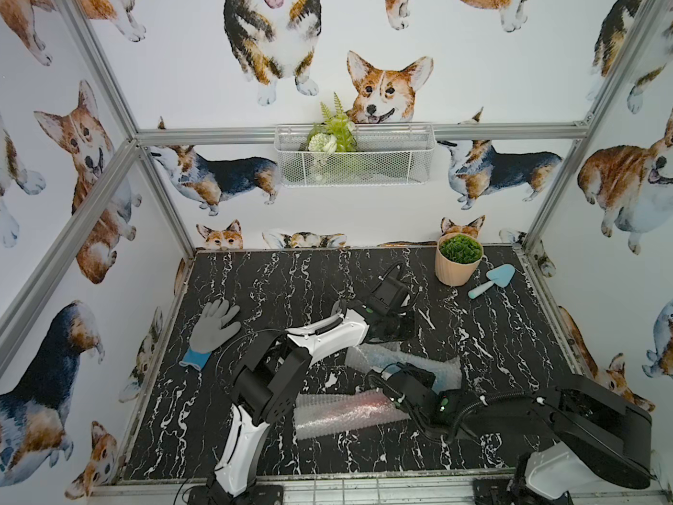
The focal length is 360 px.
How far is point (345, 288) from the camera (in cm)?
113.6
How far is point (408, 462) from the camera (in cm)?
80.7
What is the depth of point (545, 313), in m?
1.09
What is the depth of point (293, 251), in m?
1.24
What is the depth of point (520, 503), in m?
0.67
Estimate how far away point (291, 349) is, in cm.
55.9
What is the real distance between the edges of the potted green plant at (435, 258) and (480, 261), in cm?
12.9
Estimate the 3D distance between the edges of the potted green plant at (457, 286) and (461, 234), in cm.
16.0
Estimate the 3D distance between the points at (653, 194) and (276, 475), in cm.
103.9
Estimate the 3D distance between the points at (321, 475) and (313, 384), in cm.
21.0
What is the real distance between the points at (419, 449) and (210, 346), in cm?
59.4
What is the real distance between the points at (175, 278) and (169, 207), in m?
0.24
